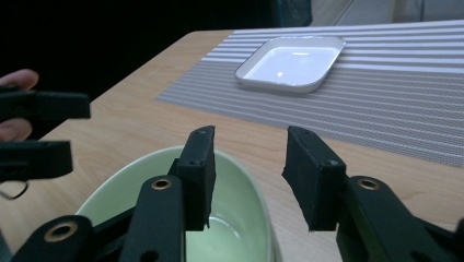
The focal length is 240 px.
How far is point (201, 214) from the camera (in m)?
0.08
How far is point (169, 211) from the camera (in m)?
0.06
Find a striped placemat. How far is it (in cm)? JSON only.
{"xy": [385, 104], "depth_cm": 28.3}
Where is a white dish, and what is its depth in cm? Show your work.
Pixel: (287, 67)
Edges: (242, 64), (332, 64)
Span in pixels = 332 - 242 = 90 px
Real span ≈ 14.8 cm
Distance from the camera = focal length × real span / span in pixels = 240 × 14.8 / 90 = 39.5 cm
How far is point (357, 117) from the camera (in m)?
0.28
